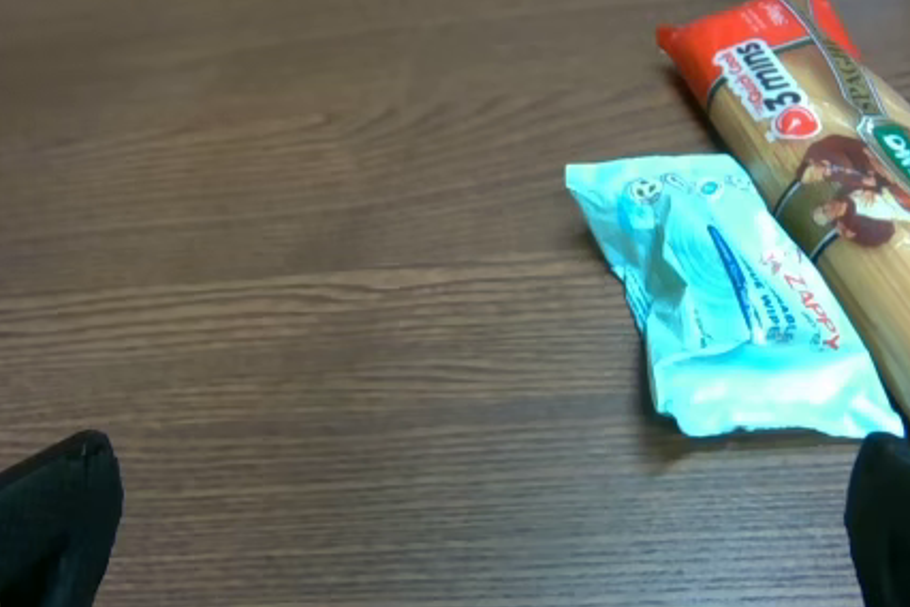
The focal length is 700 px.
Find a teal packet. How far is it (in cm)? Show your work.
Pixel: (759, 360)
Edge pixels: (645, 342), (813, 263)
Size in pixels = sqrt((813 - 645)^2 + (342 - 263)^2) = 186 px
True size: about 6.8 cm
Distance from the camera = focal length * true size / size in pixels = 700 * 6.8 / 186 = 25.6 cm
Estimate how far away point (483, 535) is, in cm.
22.5
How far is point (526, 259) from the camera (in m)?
0.306
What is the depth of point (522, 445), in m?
0.245
